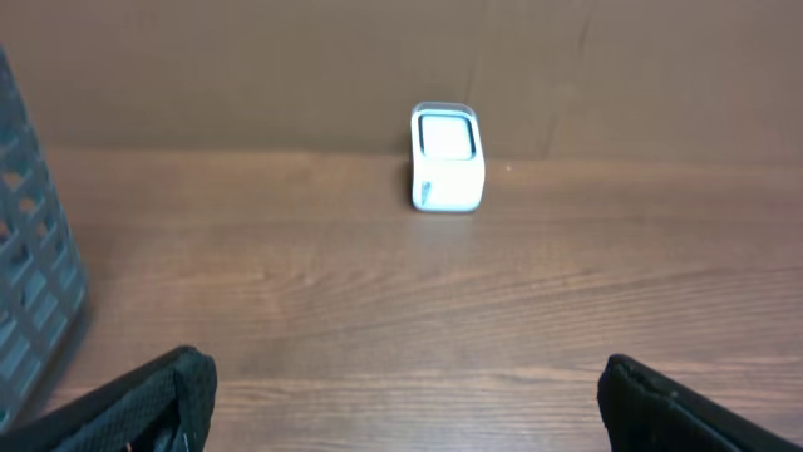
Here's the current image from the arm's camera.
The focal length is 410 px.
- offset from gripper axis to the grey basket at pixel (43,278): 9.9 in left; 3.3 in down.
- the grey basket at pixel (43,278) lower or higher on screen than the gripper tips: Higher.
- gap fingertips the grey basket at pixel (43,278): 12.3 in.
